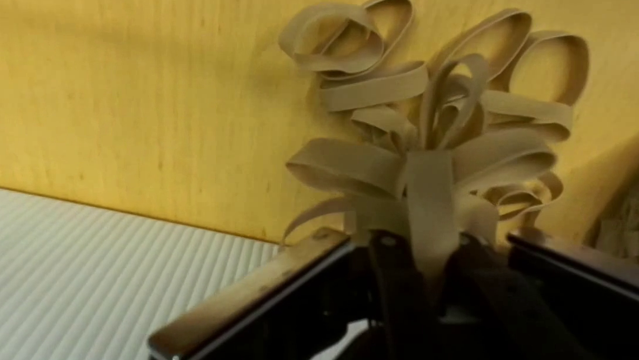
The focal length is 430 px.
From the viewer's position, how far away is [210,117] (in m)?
0.25

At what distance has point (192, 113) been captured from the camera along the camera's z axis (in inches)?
9.65

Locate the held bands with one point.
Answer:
(431, 196)

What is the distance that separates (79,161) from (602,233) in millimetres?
315

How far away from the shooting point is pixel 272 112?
0.24m

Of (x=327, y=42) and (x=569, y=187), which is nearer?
(x=327, y=42)

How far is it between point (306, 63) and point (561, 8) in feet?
0.41

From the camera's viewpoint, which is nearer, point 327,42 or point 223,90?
point 327,42

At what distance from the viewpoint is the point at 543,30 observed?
0.21 m

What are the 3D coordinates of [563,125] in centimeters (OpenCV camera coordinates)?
(12.5, -2.8, 21.9)

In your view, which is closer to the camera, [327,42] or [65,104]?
[327,42]

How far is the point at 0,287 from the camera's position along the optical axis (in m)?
0.20

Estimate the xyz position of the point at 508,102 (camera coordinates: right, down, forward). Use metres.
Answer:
(0.094, -0.039, 0.212)

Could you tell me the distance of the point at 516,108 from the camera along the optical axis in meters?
0.21

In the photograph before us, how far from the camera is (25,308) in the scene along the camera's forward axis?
199 mm

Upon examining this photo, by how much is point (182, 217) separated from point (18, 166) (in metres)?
0.10

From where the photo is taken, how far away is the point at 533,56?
21.8cm

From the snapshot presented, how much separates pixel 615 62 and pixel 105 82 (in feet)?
0.88
